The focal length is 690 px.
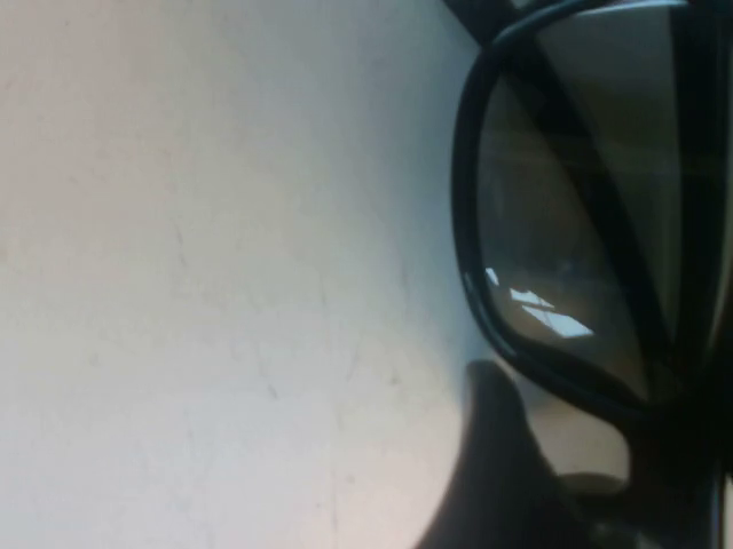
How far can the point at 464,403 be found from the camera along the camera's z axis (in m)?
0.138

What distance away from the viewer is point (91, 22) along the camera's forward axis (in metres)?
0.127

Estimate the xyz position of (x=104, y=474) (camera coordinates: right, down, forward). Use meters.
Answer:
(-0.056, 0.040, 0.151)

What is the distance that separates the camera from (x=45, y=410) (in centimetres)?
14.8

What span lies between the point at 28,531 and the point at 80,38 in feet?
0.348

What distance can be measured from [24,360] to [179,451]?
0.037 meters

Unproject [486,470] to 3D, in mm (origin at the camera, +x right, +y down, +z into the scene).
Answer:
(14, 21, 81)

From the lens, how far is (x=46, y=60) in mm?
129

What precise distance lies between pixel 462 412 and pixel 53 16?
0.351ft

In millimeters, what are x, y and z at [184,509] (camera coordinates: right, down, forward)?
(-39, 48, 151)

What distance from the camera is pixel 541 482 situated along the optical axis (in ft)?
0.258

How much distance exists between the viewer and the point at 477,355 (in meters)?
0.134

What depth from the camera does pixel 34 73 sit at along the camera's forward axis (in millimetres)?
130

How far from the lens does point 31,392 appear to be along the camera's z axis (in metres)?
0.147

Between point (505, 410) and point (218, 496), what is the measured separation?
79mm

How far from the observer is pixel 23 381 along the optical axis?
0.482 feet

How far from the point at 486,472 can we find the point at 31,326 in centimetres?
10.5
